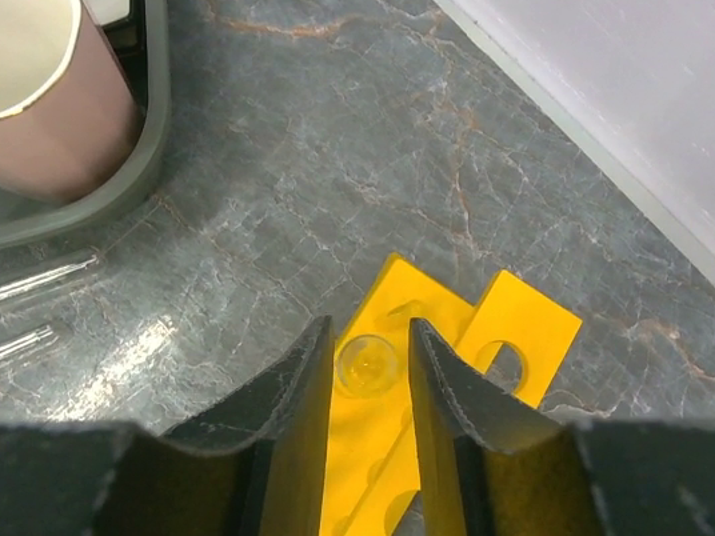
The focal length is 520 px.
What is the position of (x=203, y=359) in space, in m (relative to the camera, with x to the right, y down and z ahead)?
(-0.080, 0.048, 0.277)

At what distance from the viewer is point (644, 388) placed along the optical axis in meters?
0.29

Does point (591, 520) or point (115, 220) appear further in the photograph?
point (115, 220)

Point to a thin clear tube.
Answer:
(370,367)

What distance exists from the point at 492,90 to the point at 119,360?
266mm

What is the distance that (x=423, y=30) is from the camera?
1.064 ft

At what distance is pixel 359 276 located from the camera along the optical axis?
0.958 ft

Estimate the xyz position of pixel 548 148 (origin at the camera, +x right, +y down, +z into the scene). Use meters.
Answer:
(0.119, -0.074, 0.317)

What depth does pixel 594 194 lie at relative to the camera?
0.31 metres

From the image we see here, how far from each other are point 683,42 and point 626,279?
132 mm

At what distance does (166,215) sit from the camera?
28.9cm

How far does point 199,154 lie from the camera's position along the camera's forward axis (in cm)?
29.7

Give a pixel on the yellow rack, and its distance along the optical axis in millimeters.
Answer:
(530,320), 203 millimeters

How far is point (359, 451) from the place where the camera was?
10.24 inches

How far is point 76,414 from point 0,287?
77 millimetres

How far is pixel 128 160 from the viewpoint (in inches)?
8.98

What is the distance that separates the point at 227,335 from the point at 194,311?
2.2 centimetres

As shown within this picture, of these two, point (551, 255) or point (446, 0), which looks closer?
point (551, 255)

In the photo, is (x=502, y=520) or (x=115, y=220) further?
(x=115, y=220)
